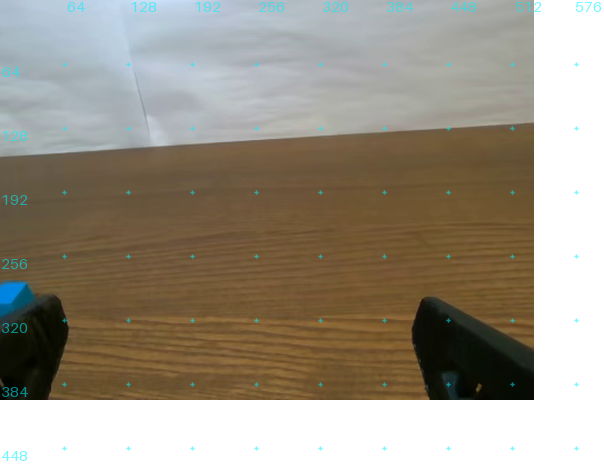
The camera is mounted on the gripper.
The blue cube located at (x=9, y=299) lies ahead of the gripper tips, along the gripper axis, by 172 millimetres.
